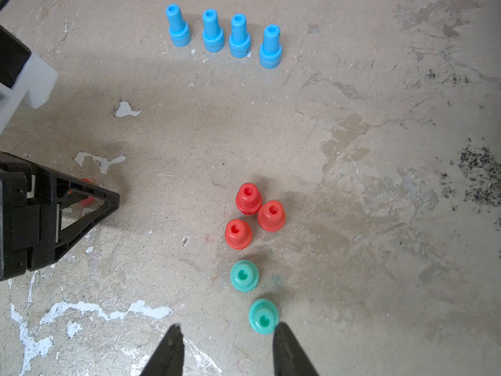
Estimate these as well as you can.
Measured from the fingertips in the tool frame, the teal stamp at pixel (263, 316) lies 1.1 inches right, 3.1 inches down and 2.9 inches forward.
